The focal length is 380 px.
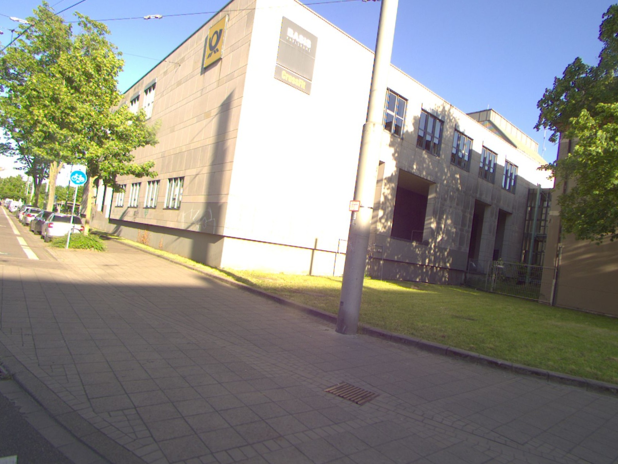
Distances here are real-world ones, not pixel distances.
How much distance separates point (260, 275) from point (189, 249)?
18.1 ft

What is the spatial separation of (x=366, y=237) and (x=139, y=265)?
10.2 metres

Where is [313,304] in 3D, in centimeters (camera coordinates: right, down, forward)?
(12, 184, 1008)

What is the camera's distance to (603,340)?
9.60m

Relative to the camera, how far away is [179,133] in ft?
70.1

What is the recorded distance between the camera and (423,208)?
30924 millimetres

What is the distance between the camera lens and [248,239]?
16305 millimetres

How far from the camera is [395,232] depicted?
28.9m

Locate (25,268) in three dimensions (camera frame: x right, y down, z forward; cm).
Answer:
(-748, 93, 1039)

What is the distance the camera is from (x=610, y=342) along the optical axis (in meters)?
9.29

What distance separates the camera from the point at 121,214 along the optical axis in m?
29.2

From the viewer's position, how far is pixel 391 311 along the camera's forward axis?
10.3 m

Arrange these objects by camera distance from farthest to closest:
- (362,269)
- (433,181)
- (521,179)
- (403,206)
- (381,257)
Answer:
(521,179)
(403,206)
(433,181)
(381,257)
(362,269)

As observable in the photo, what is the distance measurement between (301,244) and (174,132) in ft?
33.8

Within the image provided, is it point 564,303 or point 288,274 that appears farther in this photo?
point 564,303

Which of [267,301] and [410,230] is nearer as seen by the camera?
[267,301]

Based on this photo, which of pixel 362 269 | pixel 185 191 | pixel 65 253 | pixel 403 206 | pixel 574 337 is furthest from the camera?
pixel 403 206

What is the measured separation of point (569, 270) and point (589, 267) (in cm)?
97

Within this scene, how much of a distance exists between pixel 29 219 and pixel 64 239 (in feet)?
57.1

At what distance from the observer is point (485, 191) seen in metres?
28.7

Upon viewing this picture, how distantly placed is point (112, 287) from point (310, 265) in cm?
1063

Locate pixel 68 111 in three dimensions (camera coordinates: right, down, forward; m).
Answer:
(-9.39, -4.54, 15.49)

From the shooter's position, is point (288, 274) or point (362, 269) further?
point (288, 274)
